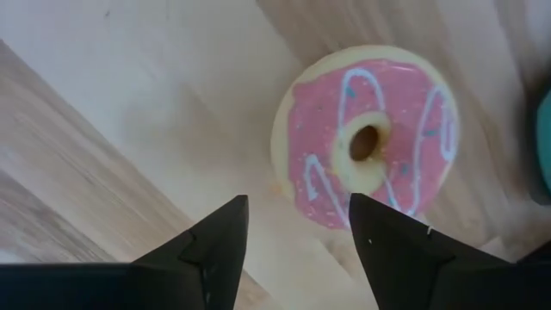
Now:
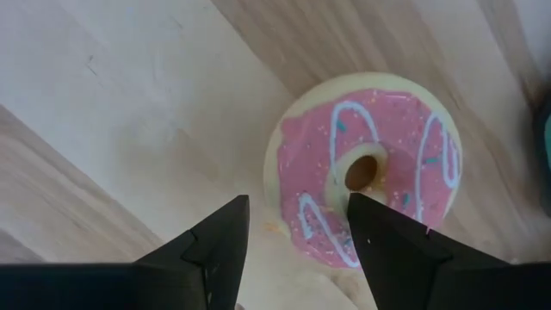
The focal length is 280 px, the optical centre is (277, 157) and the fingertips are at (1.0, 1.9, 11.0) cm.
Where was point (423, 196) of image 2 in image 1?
[420, 166]
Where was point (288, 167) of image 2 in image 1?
[297, 129]
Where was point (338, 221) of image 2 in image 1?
[341, 183]
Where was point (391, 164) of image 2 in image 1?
[393, 134]
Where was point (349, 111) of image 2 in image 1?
[359, 78]
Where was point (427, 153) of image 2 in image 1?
[428, 125]
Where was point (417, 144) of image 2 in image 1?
[420, 115]
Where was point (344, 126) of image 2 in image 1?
[354, 92]
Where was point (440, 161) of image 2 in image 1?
[439, 133]
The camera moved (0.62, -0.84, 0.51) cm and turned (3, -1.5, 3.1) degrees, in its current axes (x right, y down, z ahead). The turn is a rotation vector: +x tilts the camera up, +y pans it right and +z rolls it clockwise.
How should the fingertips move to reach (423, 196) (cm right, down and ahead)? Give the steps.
In image 1: (420, 166)
Lens distortion: small
Corrected for the turn = (420, 166) rotated by (-3, 1.5, -3.1) degrees = (430, 173)
Parallax in y = 173 − 196 = -23 px
Pixels from centre = 173 − 157 = 16 px
Depth = (focal length × move down − pixels from centre × move ahead) ÷ parallax = (280 × (-0.84) − 16 × 0.51) ÷ (-23) = (-235.2 − 8.16) ÷ (-23) = -243.36 ÷ (-23) = 10.6 cm
Right of the camera = (x − centre x) × depth ÷ focal length = (423 − 277) × 10.6 ÷ 280 = 5.5 cm
Down from the camera = (y − centre y) × depth ÷ focal length = (196 − 157) × 10.6 ÷ 280 = 1.5 cm
From the fingertips = (right, down, depth) − fingertips = (5.5, 1.5, 10.6) − (1.0, 1.9, 11.0) = (4.5, -0.4, -0.4) cm
Between the fingers? maybe
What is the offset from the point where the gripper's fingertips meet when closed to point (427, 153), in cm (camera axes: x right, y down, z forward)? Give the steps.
In image 1: (428, 125)
Lens distortion: small
Corrected for the turn = (428, 125) rotated by (-3, 1.5, -3.1) degrees = (435, 131)
Parallax in y = 131 − 153 = -22 px
Pixels from centre = 131 − 157 = -26 px
Depth = (focal length × move down − pixels from centre × move ahead) ÷ parallax = (280 × (-0.84) − (-26) × 0.51) ÷ (-22) = (-235.2 − (-13.26)) ÷ (-22) = -221.94 ÷ (-22) = 10.1 cm
Right of the camera = (x − centre x) × depth ÷ focal length = (427 − 277) × 10.1 ÷ 280 = 5.4 cm
Down from the camera = (y − centre y) × depth ÷ focal length = (153 − 157) × 10.1 ÷ 280 = -0.1 cm
From the fingertips = (right, down, depth) − fingertips = (5.4, -0.1, 10.1) − (1.0, 1.9, 11.0) = (4.4, -2.0, -0.9) cm
Between the fingers? no
